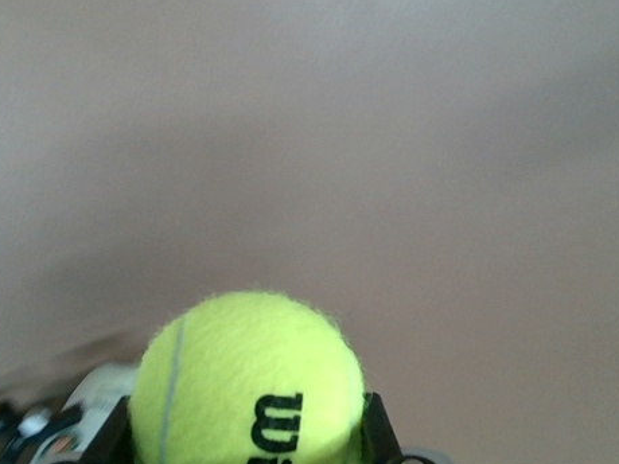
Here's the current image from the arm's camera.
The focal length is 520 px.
What's farther from the viewpoint: the tennis ball @ (249,418) or point (245,116)?
Answer: point (245,116)
What's farther from the viewpoint: point (299,323) or point (577,316)?
Answer: point (577,316)
How far apart are the tennis ball @ (249,418) and point (456,343) in real space, point to point?
Answer: 40.0 centimetres
how far away is point (509,328) from the camera in this shot
Answer: 49.1 centimetres
Can you tell how far point (312,301) is from the camera?
Answer: 46.4 centimetres
Tell me how far into the scene point (16,365) sits, measured from the camera.
Answer: 45.6 centimetres
